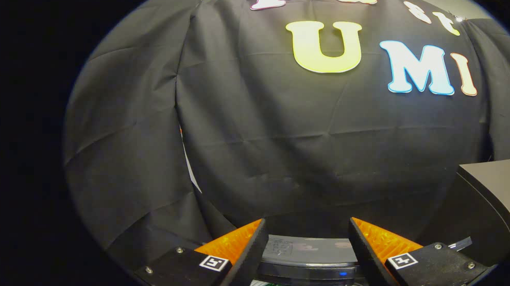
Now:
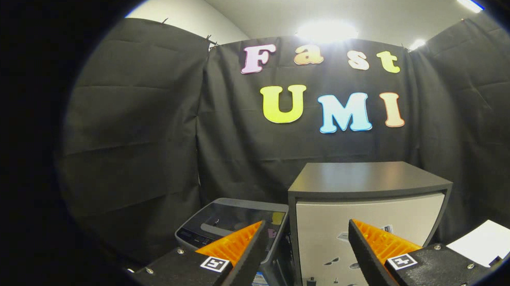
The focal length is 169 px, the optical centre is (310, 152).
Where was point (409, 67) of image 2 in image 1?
[464, 34]
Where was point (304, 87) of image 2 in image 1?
[358, 26]
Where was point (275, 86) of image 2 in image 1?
[312, 21]
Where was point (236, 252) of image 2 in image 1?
on the gripper
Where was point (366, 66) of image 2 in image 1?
[427, 20]
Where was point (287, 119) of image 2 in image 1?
[336, 67]
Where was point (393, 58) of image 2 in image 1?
[450, 21]
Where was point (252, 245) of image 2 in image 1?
on the gripper
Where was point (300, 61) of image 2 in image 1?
out of view
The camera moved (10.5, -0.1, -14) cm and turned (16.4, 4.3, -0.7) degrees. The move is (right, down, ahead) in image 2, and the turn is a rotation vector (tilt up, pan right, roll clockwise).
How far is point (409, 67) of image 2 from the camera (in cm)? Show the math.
In image 1: (464, 34)
Lens distortion: too large to triangulate
Estimated depth ≈ 47.7 cm
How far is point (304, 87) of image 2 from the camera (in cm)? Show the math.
In image 1: (358, 26)
Lens distortion: too large to triangulate
Estimated depth ≈ 49.3 cm
